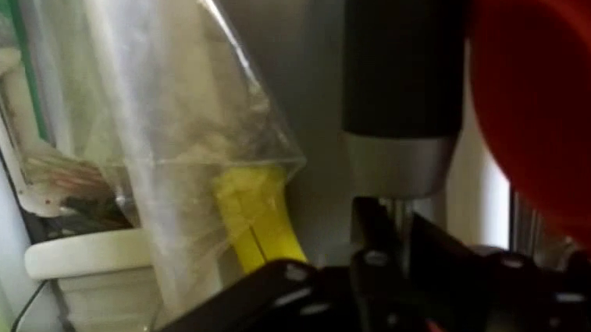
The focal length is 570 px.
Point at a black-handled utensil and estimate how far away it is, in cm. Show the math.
Pixel: (404, 25)
Opposite edges: (342, 53), (464, 60)
Apparent span = sqrt((464 - 342)^2 + (60 - 53)^2) = 122 px
Actual span: about 2.9 cm
Depth = focal length * actual span / apparent span = 570 * 2.9 / 122 = 13.5 cm
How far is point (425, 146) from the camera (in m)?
0.140
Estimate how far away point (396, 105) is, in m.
0.137
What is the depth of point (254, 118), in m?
0.182
